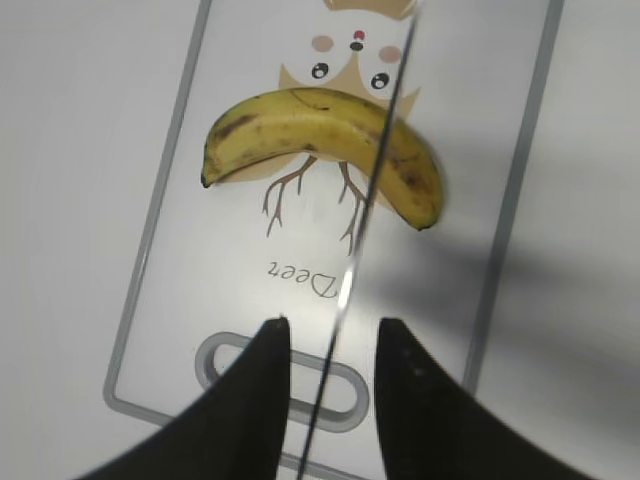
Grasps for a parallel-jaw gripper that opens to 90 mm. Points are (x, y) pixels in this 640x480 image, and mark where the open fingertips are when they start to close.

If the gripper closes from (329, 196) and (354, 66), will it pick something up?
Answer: Yes

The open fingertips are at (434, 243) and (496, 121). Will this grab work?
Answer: No

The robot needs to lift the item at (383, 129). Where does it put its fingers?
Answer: [[322, 177], [340, 79]]

